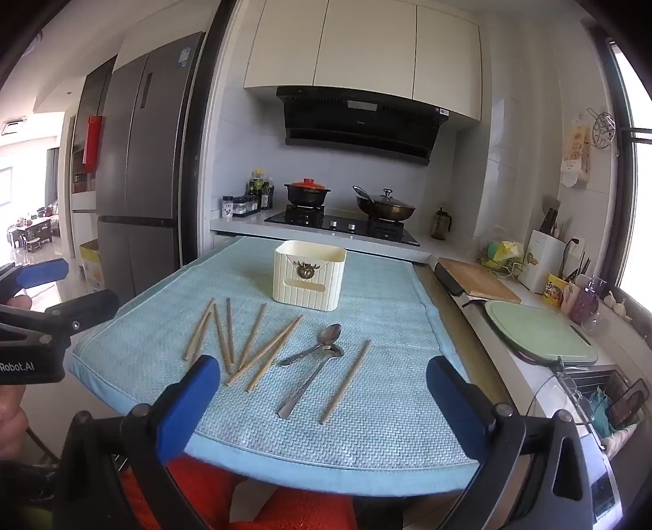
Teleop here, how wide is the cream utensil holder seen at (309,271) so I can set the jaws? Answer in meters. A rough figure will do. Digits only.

0.16

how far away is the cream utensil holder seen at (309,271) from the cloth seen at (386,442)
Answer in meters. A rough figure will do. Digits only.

0.39

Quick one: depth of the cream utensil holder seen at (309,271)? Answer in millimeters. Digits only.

561

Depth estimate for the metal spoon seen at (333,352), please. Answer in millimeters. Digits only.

454

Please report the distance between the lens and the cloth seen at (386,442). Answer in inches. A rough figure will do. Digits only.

11

